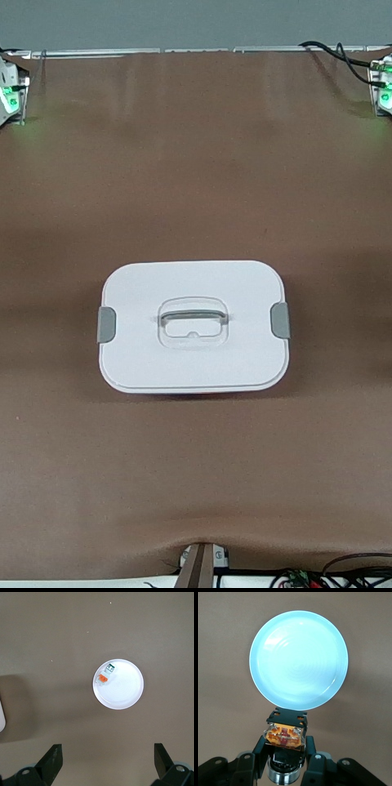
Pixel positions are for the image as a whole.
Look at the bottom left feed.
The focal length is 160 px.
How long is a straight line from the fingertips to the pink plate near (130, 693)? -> The straight-line distance between the gripper tips and the pink plate near (130, 693) is 432 mm.
